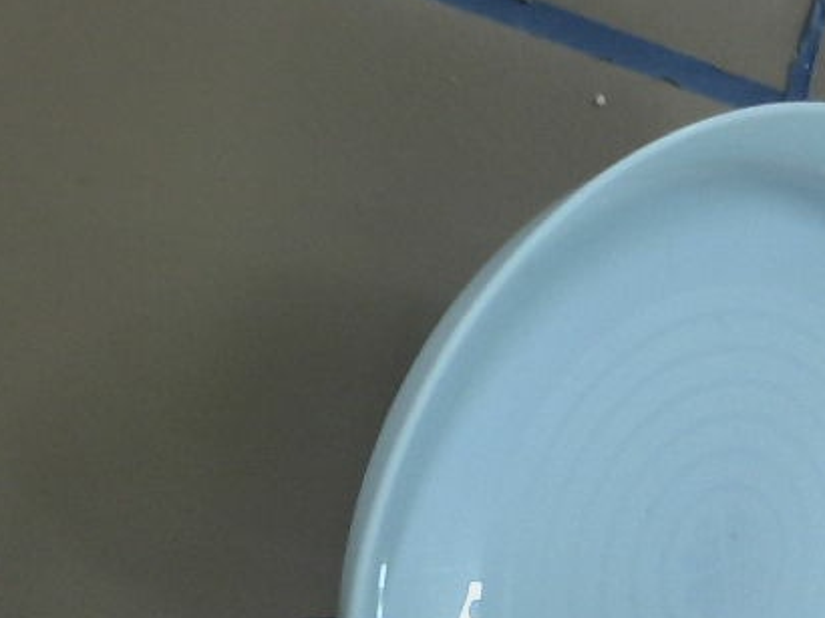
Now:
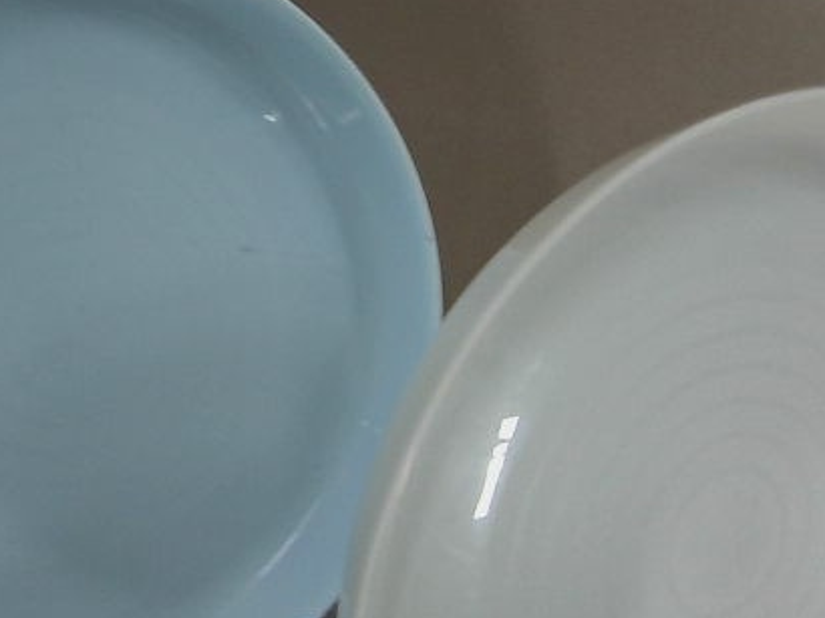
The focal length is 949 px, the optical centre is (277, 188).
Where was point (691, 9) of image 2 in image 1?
out of view
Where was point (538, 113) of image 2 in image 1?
out of view
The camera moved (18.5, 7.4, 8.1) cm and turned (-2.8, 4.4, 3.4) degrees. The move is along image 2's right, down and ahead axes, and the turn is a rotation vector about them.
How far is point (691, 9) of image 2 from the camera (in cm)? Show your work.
Match in image 1: out of view, so can't triangulate
Estimated depth ≈ 30.0 cm
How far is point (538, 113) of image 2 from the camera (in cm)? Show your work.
Match in image 1: out of view, so can't triangulate
Estimated depth ≈ 27.9 cm
